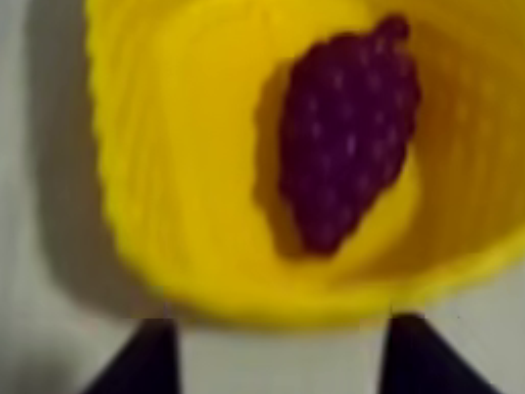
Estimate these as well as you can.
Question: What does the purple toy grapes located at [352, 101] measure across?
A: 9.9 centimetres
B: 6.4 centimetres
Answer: B

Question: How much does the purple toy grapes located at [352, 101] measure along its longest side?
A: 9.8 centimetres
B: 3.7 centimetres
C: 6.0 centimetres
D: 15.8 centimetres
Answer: A

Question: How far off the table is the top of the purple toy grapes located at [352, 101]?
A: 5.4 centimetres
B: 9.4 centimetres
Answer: A

